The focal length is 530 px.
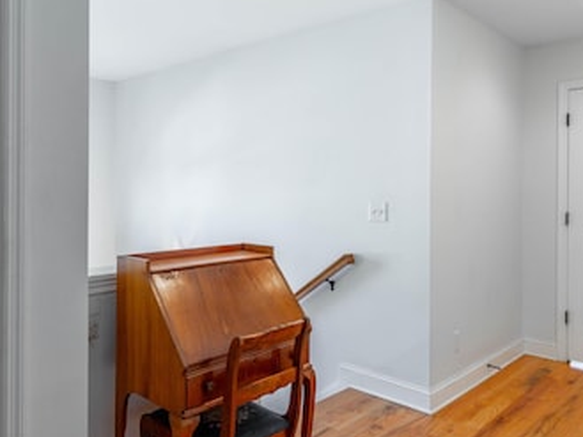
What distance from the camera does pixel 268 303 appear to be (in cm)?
215

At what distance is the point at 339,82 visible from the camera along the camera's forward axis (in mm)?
3543

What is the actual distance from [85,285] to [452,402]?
2.65m

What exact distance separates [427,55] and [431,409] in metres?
2.02

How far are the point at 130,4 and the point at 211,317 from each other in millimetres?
2171

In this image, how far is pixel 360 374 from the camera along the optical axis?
3544 mm

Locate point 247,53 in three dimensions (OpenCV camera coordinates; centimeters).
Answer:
(-36, -129, 407)

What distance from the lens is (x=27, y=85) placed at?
1.23 metres

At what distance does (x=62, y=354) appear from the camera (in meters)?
1.37

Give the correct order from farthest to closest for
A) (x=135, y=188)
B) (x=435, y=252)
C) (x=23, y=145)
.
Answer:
(x=135, y=188)
(x=435, y=252)
(x=23, y=145)

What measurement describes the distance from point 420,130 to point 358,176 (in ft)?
1.61

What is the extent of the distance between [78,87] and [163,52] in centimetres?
309

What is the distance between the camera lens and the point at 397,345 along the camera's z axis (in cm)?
337

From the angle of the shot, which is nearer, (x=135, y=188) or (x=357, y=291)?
(x=357, y=291)

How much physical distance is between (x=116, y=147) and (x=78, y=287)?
4.24 meters

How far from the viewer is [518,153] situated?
4330 millimetres

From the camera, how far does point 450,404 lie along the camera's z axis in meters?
3.39

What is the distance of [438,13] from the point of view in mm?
3175

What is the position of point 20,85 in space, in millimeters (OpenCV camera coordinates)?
(-671, -329, 1217)

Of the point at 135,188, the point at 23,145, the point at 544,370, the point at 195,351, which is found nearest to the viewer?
the point at 23,145

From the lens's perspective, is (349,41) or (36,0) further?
(349,41)

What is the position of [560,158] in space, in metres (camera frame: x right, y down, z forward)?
(1.93, -0.46, 4.22)

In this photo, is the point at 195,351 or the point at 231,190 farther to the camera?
the point at 231,190
